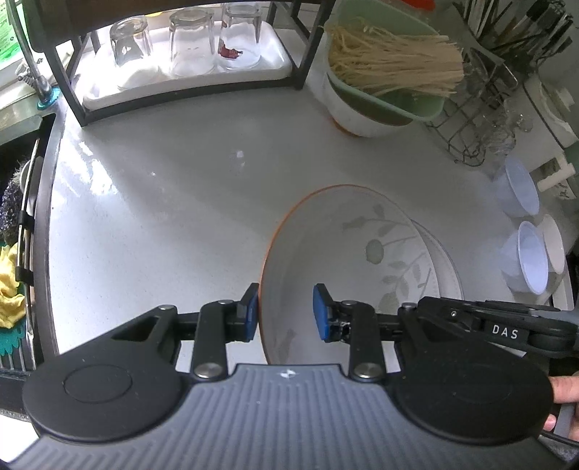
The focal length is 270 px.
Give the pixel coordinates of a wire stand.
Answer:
(478, 137)

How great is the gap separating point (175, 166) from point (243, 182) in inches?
2.83

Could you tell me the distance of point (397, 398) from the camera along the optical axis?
0.048m

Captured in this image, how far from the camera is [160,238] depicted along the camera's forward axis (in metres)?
0.226

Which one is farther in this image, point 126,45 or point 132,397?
point 126,45

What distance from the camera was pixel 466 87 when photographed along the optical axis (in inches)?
12.51

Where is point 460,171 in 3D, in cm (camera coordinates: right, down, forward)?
(26.8, -8.8, 35.6)

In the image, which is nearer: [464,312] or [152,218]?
[464,312]

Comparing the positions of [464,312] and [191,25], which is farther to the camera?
[191,25]

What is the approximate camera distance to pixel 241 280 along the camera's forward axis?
23.1cm

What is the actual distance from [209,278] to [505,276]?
40.9 cm

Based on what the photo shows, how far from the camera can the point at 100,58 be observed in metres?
0.256

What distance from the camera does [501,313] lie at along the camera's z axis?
140 mm

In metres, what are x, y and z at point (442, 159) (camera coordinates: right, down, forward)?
(0.231, -0.102, 0.352)

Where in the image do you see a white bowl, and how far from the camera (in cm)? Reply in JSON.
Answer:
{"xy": [355, 116], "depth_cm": 25.5}

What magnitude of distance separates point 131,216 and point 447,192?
38.5cm

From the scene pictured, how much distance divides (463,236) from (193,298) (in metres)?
0.334

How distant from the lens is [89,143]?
9.34 inches

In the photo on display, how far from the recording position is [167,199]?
239 millimetres
